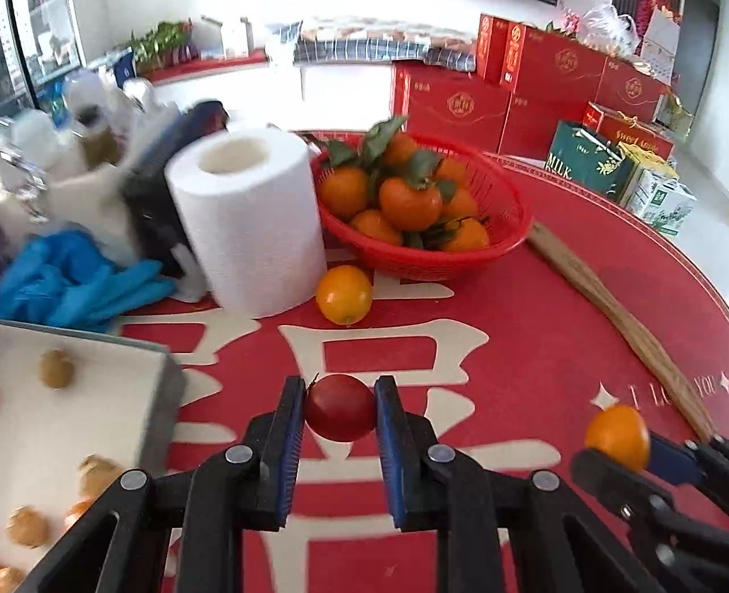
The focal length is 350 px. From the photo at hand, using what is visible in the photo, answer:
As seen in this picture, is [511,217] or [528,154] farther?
[528,154]

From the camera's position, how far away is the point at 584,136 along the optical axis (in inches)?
38.85

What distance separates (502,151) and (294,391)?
4.758 ft

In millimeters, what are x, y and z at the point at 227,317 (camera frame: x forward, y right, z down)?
(222, -92, 14)

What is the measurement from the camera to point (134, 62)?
1115 millimetres

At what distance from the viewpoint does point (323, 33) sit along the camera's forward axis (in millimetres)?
1101

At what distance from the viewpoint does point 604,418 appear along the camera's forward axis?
0.403ft

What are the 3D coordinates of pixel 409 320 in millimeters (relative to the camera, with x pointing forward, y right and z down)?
(228, 30, 15)

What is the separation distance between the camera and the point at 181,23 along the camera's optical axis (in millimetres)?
1158

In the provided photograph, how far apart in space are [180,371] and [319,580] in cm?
13.5

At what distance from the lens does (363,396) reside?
0.375ft

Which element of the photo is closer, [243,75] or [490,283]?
[490,283]

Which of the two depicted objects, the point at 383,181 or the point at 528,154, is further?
the point at 528,154

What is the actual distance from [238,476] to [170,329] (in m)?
0.18

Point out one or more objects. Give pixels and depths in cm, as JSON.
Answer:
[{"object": "paper roll", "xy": [247, 228], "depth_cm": 16.8}, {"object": "white tray", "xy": [140, 361], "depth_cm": 17.0}, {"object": "small red tomato", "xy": [340, 408], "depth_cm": 11.1}]

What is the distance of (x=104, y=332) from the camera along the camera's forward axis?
0.20 meters

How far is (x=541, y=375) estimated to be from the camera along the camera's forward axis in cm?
20.4

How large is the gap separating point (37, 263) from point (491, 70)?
60.20 inches
